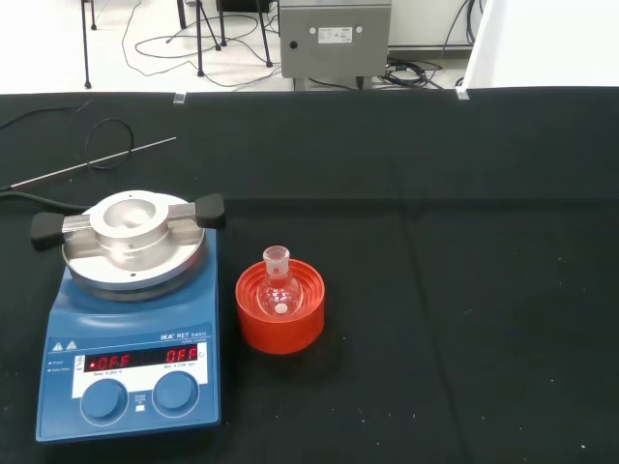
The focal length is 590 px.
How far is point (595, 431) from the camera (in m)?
0.554
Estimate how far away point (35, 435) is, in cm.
54.1
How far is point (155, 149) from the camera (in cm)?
90.2
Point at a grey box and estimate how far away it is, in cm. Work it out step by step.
Pixel: (334, 37)
Edge pixels: (280, 39), (388, 39)
Size in pixels = 388 - 280 = 108 px
True size ≈ 42.0 cm
Distance from the camera = focal length · true size / size in pixels = 590 · 42.0 / 108 = 229.4 cm
